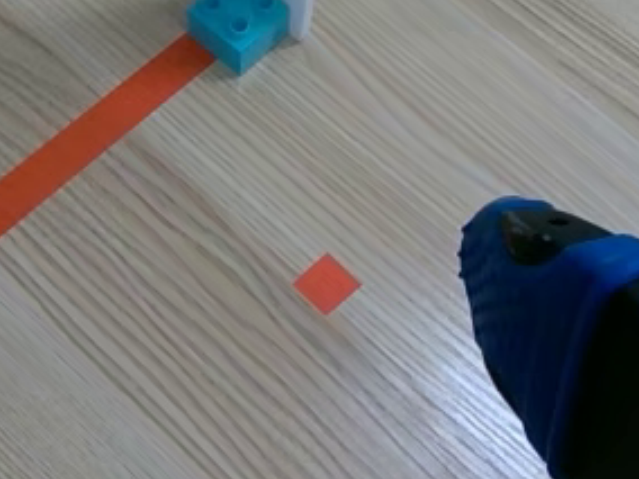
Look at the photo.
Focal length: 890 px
Q1. Which is nearer to us in this shot, the spot at pixel (415, 430) or the spot at pixel (633, 410)?
[A] the spot at pixel (633, 410)
[B] the spot at pixel (415, 430)
A1. A

Q2. Camera distance of the spot at pixel (91, 154)?
[A] 29.6 inches
[B] 61.1 inches
[C] 14.3 inches
[D] 6.9 inches
A2. C

Q3. Which is closer to where the photo was taken from, the spot at pixel (588, 315) or the spot at pixel (570, 3)?
[A] the spot at pixel (588, 315)
[B] the spot at pixel (570, 3)
A3. A

